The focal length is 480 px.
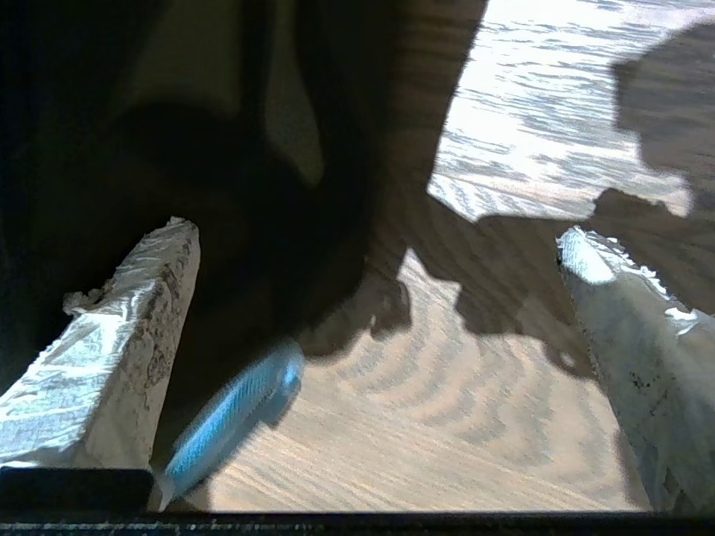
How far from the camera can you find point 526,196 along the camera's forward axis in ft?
0.660

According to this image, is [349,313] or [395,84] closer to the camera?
[395,84]

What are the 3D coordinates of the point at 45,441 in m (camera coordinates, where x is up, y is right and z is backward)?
(-0.023, -0.042, -0.062)

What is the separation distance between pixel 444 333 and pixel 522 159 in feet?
0.292

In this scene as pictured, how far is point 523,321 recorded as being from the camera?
0.718 feet

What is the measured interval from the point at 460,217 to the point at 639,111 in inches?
3.01

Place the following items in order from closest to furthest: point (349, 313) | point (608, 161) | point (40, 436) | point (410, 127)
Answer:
1. point (40, 436)
2. point (608, 161)
3. point (410, 127)
4. point (349, 313)

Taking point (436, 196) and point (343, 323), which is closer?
point (436, 196)

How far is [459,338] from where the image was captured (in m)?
0.233

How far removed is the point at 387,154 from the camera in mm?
217

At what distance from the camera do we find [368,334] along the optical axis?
0.253 meters

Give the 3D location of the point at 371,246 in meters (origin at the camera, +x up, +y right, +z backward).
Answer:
(0.011, 0.006, -0.236)

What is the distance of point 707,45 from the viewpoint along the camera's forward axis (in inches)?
6.42

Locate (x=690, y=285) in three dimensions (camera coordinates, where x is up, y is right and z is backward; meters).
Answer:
(-0.007, 0.129, -0.189)

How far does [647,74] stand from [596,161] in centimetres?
3.3

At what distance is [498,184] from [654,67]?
66 mm

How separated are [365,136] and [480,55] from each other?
0.183 feet

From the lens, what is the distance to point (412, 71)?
0.662ft

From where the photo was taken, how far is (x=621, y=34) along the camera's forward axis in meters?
0.171

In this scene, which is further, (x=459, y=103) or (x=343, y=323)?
(x=343, y=323)

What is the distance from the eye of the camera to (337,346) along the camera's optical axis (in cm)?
26.4

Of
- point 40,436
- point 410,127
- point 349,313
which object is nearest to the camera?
point 40,436

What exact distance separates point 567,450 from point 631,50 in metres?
0.174
